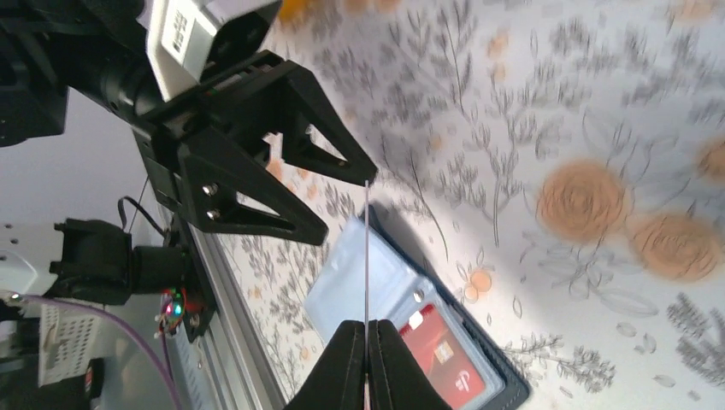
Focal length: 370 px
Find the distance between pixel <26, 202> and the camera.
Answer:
62.0 cm.
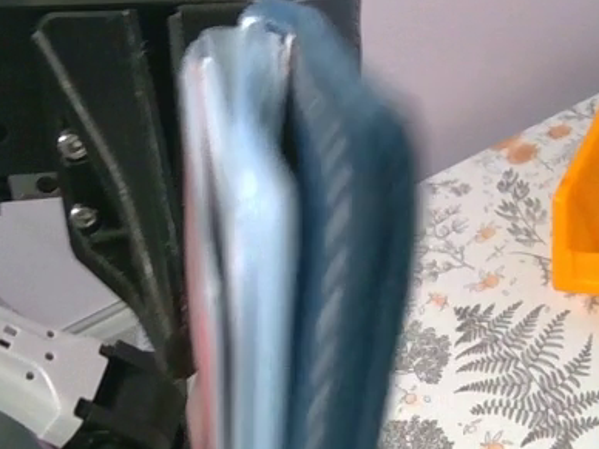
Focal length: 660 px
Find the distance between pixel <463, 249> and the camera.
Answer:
59.0 cm.
